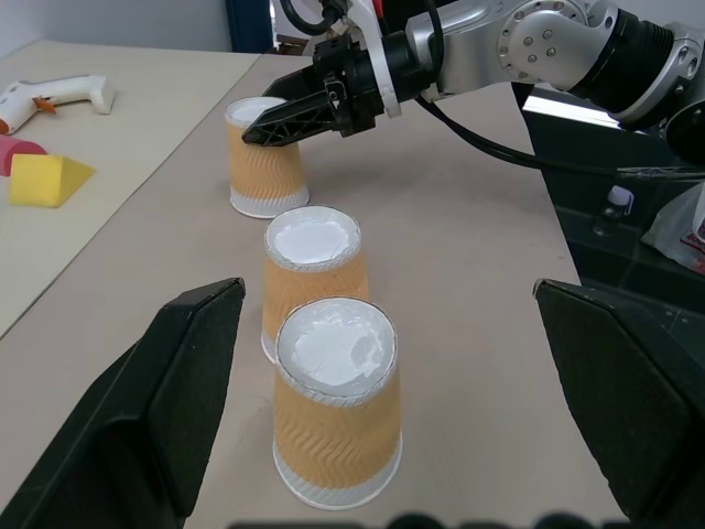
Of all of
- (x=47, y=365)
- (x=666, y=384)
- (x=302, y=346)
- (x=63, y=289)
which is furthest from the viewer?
(x=63, y=289)

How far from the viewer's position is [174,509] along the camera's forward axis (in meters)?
0.069

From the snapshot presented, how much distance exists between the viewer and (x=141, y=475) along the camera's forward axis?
0.062 meters

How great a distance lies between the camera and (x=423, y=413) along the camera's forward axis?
0.240 metres

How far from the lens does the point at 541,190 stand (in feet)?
1.341

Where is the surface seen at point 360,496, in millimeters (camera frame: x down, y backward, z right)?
(110, -206, 4)

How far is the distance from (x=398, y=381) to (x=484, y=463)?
0.076 m

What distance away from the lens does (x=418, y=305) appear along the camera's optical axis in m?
0.301

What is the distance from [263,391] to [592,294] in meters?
0.205

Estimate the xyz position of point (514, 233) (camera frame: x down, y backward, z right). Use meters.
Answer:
(-0.027, -0.361, 0.135)

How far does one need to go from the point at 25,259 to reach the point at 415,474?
0.331 m

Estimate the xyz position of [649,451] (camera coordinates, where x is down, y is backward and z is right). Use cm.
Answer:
(2.8, -6.6, 4.5)

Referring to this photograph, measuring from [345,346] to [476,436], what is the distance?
10.3 cm

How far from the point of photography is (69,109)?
541 mm

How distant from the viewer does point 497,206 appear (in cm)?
38.8

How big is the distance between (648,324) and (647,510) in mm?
29

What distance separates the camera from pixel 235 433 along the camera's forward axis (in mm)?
232

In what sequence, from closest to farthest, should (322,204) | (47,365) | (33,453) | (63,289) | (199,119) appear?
(33,453)
(47,365)
(63,289)
(322,204)
(199,119)

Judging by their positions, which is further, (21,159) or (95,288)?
(21,159)

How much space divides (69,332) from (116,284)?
46mm

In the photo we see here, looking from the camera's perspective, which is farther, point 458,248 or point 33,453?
point 458,248

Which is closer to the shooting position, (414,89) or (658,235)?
(414,89)

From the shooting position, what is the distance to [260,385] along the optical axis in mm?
255
